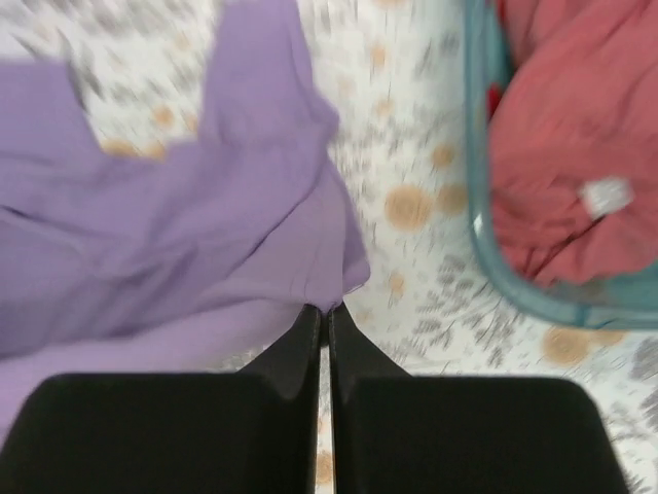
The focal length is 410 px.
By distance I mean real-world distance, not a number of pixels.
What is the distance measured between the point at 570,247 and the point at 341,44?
257 mm

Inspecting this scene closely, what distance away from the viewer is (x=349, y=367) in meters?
0.08

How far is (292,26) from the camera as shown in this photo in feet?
1.18

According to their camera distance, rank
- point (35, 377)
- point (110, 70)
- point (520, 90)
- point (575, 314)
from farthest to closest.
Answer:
point (110, 70) > point (35, 377) > point (520, 90) > point (575, 314)

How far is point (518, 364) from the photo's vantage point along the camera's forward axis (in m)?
0.35

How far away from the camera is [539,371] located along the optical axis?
1.156 ft

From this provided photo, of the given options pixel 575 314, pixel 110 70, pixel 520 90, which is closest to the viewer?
pixel 575 314

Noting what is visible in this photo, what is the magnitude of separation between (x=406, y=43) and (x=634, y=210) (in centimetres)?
22.8

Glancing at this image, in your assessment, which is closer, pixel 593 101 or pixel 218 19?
pixel 593 101

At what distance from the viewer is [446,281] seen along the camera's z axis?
35.5cm

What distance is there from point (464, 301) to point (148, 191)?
29.8 cm

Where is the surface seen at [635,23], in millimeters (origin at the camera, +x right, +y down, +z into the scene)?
(216, -161, 282)

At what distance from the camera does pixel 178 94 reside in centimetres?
36.3

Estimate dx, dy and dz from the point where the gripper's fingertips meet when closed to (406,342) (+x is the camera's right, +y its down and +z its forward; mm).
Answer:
(69, 61, 207)

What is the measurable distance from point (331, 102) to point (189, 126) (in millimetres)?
129

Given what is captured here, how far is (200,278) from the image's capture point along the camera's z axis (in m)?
0.36

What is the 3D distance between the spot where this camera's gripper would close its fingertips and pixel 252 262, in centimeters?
20.2

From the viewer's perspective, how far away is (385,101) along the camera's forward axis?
35.7cm

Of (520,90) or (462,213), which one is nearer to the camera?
(520,90)

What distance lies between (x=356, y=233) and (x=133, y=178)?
207 mm

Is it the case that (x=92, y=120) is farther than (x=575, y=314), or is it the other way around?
(x=92, y=120)

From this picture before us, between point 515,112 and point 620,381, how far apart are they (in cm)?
25.1

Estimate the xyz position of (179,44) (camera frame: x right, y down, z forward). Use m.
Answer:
(-0.136, -0.187, 0.363)

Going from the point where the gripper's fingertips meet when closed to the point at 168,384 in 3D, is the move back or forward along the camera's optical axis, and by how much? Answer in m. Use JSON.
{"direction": "back", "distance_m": 0.116}

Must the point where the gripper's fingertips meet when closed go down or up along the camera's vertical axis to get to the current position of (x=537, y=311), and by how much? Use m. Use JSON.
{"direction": "down", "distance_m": 0.021}

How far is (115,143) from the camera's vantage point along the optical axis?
1.195 ft

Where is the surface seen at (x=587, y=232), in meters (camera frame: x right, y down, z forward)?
(0.197, -0.015, 0.305)
